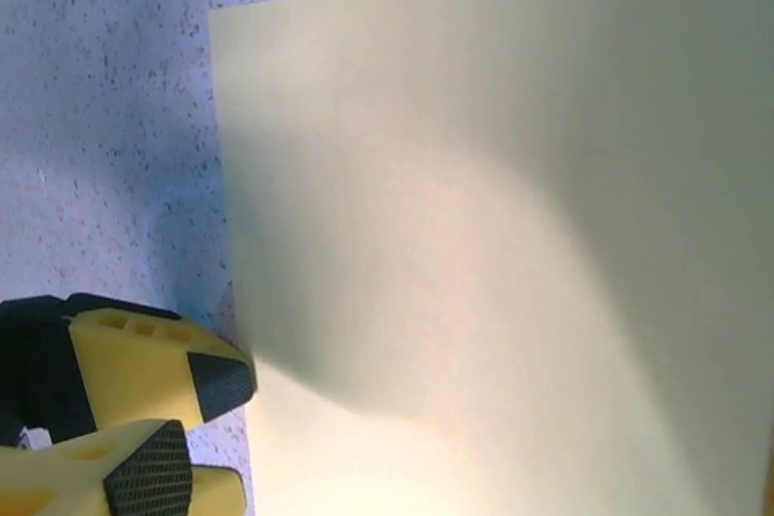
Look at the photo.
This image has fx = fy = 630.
> Say whether the arm needs to shift left or right to align with the paper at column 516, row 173.
A) right B) left
A)
> How far ahead, along the approach direction, is the paper from the gripper fingers?
A) 47 mm B) 24 mm C) 33 mm
A)
> The paper: does the gripper go up or down in its camera picture to point straight at it?
A) down B) up
B)
